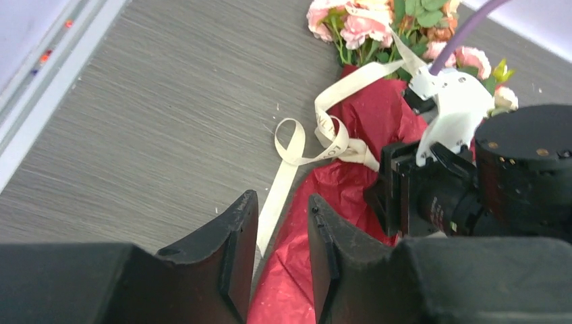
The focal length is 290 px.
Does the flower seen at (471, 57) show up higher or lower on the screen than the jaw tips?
Higher.
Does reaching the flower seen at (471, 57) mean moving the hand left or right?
Right.
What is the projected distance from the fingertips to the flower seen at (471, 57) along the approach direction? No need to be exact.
0.33 m.
